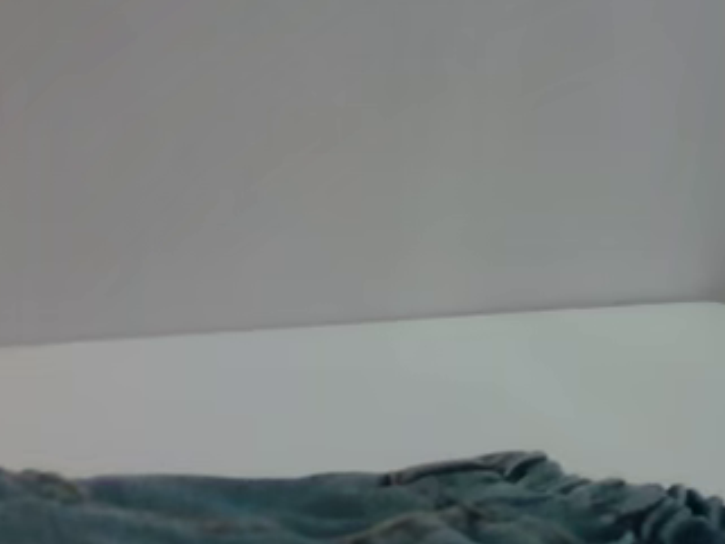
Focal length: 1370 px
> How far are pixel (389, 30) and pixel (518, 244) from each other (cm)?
14.5 cm
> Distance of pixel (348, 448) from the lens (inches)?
17.5 in
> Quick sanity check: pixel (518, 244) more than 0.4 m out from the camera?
yes
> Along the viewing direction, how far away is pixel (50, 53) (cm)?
42.5 cm
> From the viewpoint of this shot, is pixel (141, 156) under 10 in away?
no
